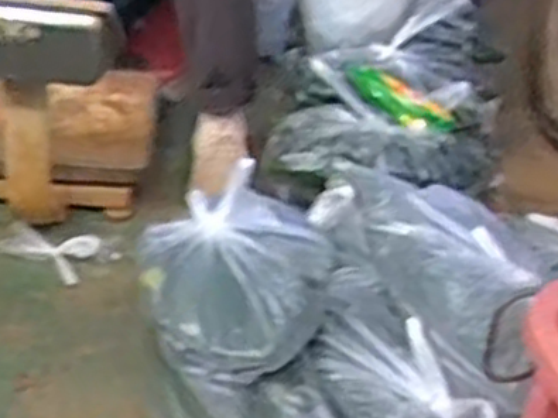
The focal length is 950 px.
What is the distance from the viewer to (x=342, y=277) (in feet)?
3.72

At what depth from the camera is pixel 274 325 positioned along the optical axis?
992 mm

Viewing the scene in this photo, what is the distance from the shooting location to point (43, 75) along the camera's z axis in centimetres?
111.9

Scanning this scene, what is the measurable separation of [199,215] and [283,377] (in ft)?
0.71

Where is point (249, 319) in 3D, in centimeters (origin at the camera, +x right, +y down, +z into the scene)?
(-3.2, 11.6, 99.5)

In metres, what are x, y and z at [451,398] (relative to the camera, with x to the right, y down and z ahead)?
(0.176, 0.194, 0.987)

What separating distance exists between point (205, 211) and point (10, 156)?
298 millimetres

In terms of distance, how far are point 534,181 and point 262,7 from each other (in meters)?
0.59

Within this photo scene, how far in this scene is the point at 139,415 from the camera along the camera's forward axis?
3.575 ft

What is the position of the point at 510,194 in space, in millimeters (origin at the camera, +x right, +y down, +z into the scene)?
(391, -25, 1630)

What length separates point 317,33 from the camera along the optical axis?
1489 millimetres

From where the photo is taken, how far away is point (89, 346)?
3.792 ft

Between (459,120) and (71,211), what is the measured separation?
1.894ft

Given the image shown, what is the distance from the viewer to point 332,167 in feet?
4.21

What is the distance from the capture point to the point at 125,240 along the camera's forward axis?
1.33 metres

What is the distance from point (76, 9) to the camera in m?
1.10
